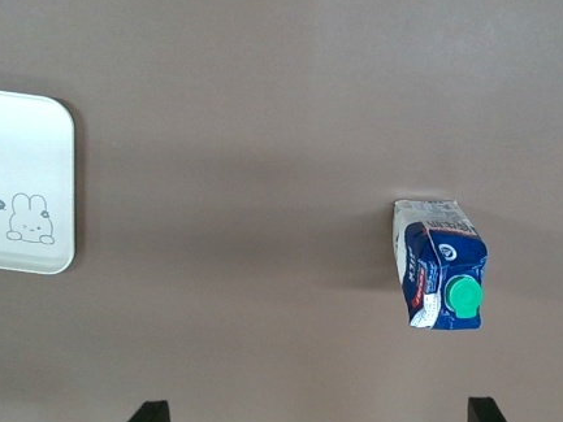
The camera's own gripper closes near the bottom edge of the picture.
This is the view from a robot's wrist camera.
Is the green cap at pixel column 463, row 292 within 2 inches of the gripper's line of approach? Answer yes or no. no
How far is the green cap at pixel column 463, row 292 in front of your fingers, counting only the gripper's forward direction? ~25.6 centimetres
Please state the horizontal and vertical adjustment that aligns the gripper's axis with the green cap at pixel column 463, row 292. 10.6 centimetres right, 2.8 centimetres down
